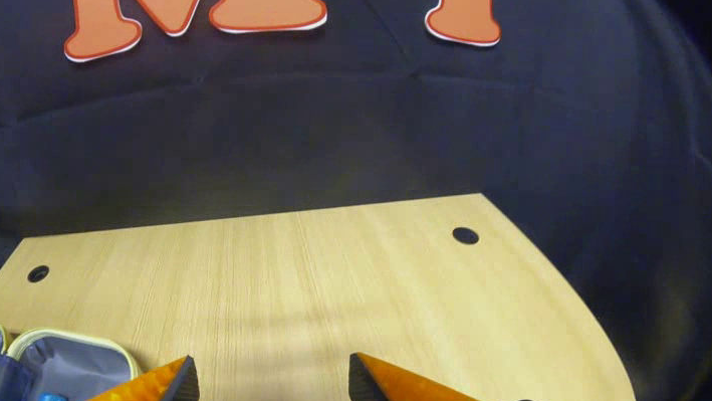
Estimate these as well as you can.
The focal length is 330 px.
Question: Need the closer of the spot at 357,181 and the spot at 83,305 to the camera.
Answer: spot at 83,305

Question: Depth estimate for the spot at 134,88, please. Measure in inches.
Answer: 13.2

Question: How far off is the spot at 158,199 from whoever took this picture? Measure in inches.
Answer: 18.4

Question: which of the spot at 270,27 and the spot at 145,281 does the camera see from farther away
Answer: spot at 145,281

